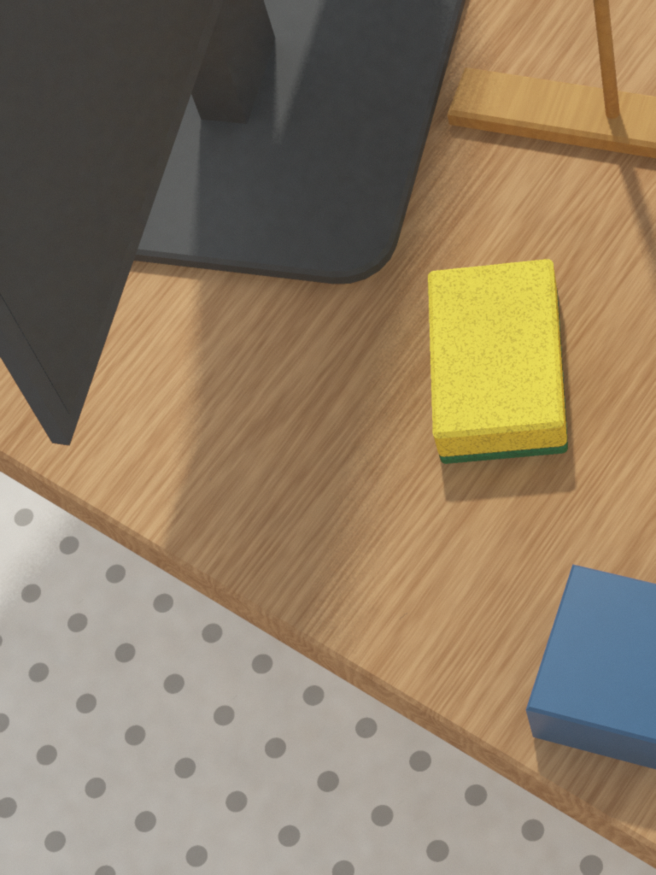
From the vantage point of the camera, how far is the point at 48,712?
1695 millimetres

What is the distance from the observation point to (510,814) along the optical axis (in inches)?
62.36

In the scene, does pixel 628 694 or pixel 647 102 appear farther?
pixel 647 102

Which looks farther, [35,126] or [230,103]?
[230,103]

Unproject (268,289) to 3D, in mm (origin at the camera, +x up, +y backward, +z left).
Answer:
(72, -1024, 29)

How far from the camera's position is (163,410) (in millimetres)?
1001

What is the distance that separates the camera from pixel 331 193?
103.3cm

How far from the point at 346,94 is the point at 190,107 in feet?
0.265

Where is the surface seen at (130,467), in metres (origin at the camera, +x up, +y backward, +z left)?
(-0.014, -0.989, 0.092)

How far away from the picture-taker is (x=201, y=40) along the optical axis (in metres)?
0.959

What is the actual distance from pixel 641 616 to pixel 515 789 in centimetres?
74.7

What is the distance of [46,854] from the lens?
1636mm

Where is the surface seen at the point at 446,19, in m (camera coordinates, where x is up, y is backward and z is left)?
(0.212, -1.073, -0.060)

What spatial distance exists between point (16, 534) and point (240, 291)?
0.800 m

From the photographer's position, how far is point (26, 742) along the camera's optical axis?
1685 millimetres

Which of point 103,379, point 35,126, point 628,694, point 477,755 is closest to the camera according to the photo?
point 35,126

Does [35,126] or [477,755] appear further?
[477,755]

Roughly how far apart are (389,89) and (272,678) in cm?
71.9

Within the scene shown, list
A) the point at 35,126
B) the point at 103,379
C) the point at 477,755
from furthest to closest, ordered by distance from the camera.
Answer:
the point at 103,379 > the point at 477,755 > the point at 35,126

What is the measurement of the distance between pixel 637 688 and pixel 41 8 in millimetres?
356

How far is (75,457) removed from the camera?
997 millimetres

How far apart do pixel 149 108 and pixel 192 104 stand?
0.170 meters

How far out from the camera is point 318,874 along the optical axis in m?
1.588
